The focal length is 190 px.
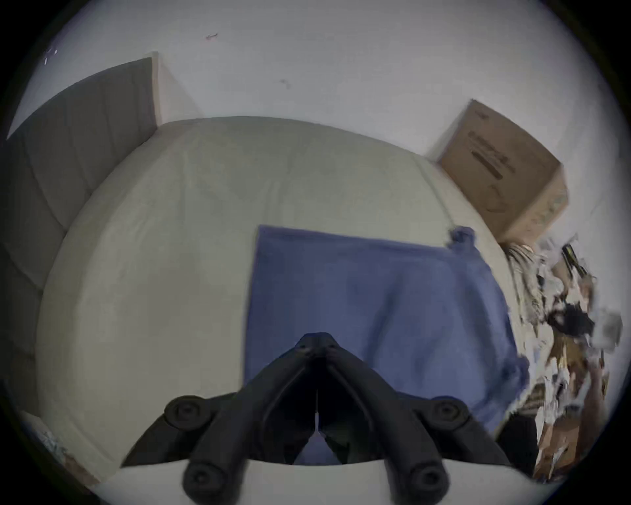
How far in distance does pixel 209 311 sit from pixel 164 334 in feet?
0.239

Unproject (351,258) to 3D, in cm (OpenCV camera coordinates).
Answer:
(5.8, 0.9, 29.8)

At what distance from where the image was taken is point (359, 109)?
0.661 meters

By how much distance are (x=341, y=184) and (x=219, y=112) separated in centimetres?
68.7

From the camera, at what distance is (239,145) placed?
447mm

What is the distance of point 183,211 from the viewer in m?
0.283

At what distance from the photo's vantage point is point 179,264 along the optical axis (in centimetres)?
22.8

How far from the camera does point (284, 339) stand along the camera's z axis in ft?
0.679

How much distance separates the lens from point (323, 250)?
0.296 m

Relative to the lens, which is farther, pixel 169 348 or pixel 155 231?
pixel 155 231

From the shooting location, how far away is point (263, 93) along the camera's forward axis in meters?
0.565

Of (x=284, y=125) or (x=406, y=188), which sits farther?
(x=284, y=125)

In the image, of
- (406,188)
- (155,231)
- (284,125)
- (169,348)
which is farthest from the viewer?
(284,125)

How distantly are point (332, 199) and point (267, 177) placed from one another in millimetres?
149

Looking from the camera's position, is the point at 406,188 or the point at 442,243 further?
the point at 406,188

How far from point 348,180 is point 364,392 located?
0.450 metres

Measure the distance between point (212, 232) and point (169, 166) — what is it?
29.8 cm

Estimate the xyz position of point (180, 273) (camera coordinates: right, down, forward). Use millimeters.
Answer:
(-193, 28, 222)

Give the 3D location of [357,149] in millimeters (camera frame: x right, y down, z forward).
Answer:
(145, -361, 574)

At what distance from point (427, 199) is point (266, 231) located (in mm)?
478

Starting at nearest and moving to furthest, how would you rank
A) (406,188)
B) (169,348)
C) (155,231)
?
(169,348)
(155,231)
(406,188)

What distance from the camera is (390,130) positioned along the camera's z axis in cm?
74.9

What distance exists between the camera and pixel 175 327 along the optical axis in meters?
0.182
